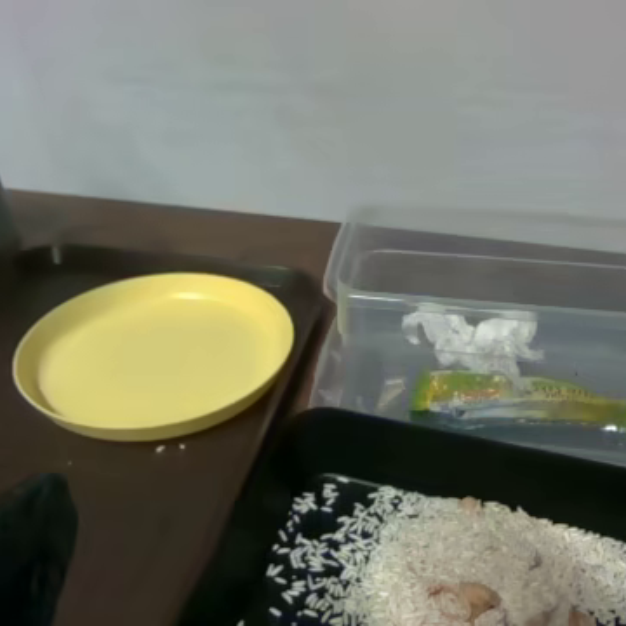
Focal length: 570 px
How far is the plate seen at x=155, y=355 from my fingertips? (Unit: centimetres)
Answer:
33.2 cm
